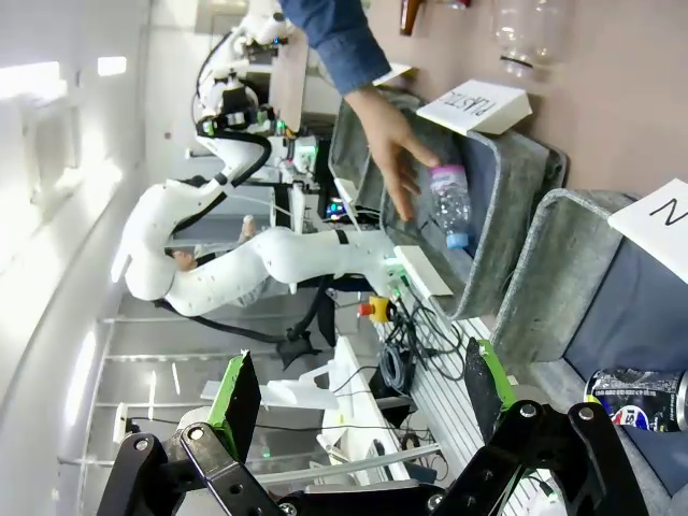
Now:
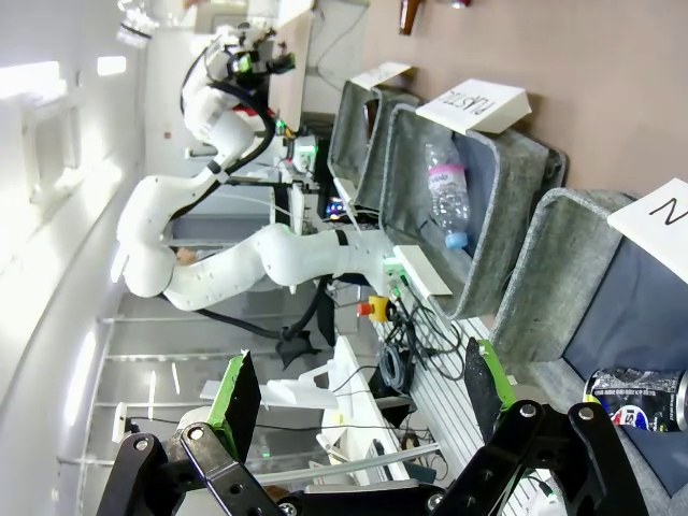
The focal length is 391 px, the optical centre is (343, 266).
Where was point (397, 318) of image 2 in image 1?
[397, 319]
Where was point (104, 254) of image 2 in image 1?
[105, 254]
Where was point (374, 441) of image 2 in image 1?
[375, 441]
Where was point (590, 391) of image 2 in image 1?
[591, 392]
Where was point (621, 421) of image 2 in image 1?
[622, 422]
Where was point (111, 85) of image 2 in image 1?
[112, 85]
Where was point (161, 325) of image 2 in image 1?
[162, 325]
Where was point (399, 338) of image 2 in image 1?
[399, 338]
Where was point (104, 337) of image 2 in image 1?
[105, 337]
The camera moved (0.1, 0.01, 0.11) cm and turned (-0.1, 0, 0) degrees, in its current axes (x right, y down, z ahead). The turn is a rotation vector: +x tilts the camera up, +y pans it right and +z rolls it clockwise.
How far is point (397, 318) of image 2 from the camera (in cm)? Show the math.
In image 1: (397, 319)
Lens distortion: small
Without the rotation = (397, 319) rotated by (0.1, 0, 0) degrees = (397, 318)
Disparity in x = 397 - 397 = 0 px, too small to triangulate
Depth ≈ 106.5 cm
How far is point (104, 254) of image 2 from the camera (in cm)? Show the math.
In image 1: (105, 254)
Lens distortion: too large to triangulate
Depth ≈ 365.7 cm
